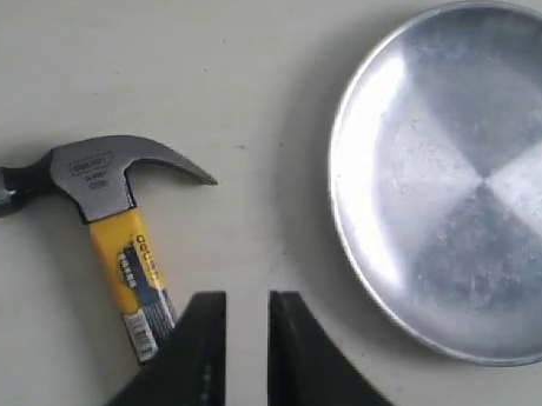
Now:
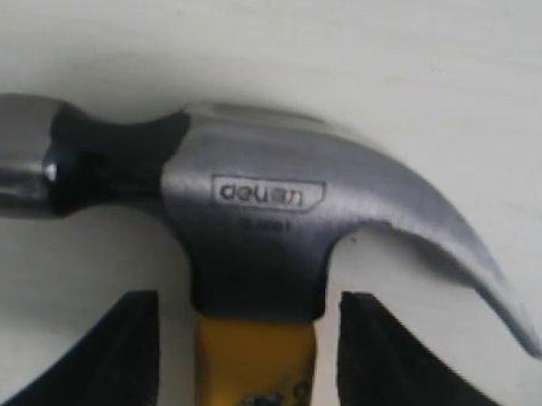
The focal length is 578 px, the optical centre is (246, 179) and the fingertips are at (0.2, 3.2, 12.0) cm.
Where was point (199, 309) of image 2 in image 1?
[86, 221]
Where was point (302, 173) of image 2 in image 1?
[100, 151]
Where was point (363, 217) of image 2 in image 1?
[130, 159]
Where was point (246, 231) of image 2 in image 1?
[89, 181]
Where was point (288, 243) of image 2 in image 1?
[107, 179]
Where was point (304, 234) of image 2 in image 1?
[112, 173]
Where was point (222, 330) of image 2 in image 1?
[98, 226]
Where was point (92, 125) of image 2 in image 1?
[16, 170]
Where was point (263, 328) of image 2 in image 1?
[114, 218]
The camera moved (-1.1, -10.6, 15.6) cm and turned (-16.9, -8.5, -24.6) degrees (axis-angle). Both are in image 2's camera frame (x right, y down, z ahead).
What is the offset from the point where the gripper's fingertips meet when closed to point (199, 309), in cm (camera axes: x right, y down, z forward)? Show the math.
Same point in image 1: (86, 221)
Lens distortion: small
Without the rotation = (86, 221) rotated by (16.9, 8.5, 24.6) degrees = (203, 1)
Parallax in y = 1 - 309 = -308 px
Pixels from centre = 1 - 179 = -178 px
Depth = (focal length * move down - pixels from centre * move ahead) / parallax = (578 * (-10.6) - (-178) * 15.6) / (-308) = (-6126.8 - (-2776.8)) / (-308) = -3350 / (-308) = 10.9 cm
Right of the camera = (x - centre x) * depth / focal length = (199 - 246) * 10.9 / 578 = -0.9 cm
Down from the camera = (y - centre y) * depth / focal length = (309 - 179) * 10.9 / 578 = 2.5 cm
From the fingertips = (right, down, depth) - fingertips = (-0.9, 2.5, 10.9) - (0.2, 3.2, 12.0) = (-1.1, -0.7, -1.1) cm
Between the fingers? maybe
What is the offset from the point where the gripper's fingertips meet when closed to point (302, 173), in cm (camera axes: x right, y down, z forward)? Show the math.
Same point in image 1: (100, 151)
Lens distortion: small
Without the rotation = (100, 151) rotated by (16.9, 8.5, 24.6) degrees = (243, -64)
Parallax in y = -64 - 173 = -237 px
Pixels from centre = -64 - 179 = -243 px
Depth = (focal length * move down - pixels from centre * move ahead) / parallax = (578 * (-10.6) - (-243) * 15.6) / (-237) = (-6126.8 - (-3790.8)) / (-237) = -2336 / (-237) = 9.9 cm
Right of the camera = (x - centre x) * depth / focal length = (302 - 246) * 9.9 / 578 = 1.0 cm
Down from the camera = (y - centre y) * depth / focal length = (173 - 179) * 9.9 / 578 = -0.1 cm
From the fingertips = (right, down, depth) - fingertips = (1.0, -0.1, 9.9) - (0.2, 3.2, 12.0) = (0.8, -3.3, -2.1) cm
Between the fingers? no
